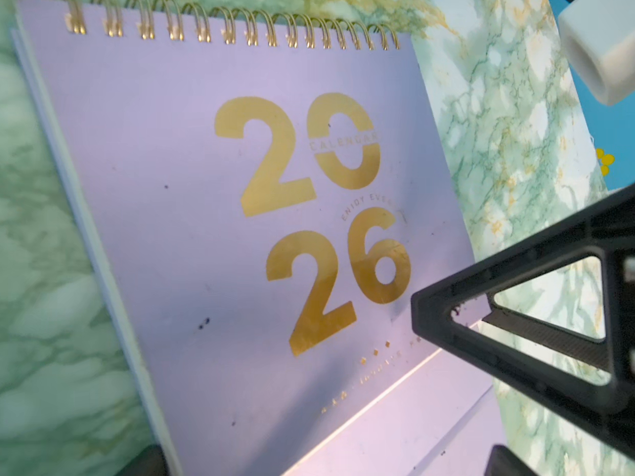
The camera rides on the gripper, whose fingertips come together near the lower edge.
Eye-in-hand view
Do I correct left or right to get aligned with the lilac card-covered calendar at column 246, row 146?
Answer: left
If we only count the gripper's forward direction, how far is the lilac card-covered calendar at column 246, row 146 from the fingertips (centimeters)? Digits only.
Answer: 5.3
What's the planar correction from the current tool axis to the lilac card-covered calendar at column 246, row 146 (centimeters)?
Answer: 2.3 left, 7.1 up
